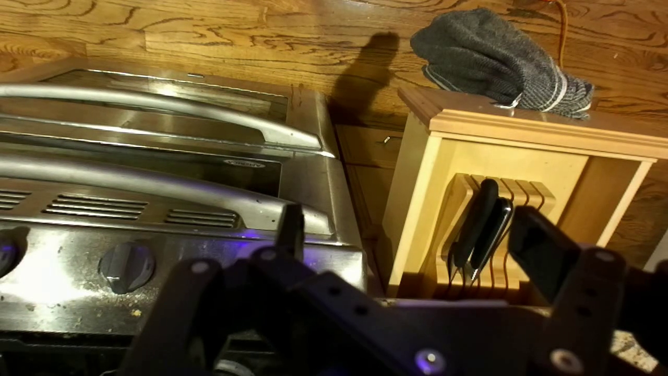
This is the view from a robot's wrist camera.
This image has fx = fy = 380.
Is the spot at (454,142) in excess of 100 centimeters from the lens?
No.
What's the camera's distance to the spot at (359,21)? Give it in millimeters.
I'd estimate 1176 millimeters.
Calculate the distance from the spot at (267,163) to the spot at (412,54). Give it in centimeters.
It comes to 78.7 centimeters.
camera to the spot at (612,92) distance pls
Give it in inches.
Depth: 53.2 inches.
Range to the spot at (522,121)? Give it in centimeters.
It's 41.5 centimeters away.
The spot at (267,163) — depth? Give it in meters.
Maybe 0.648 meters.
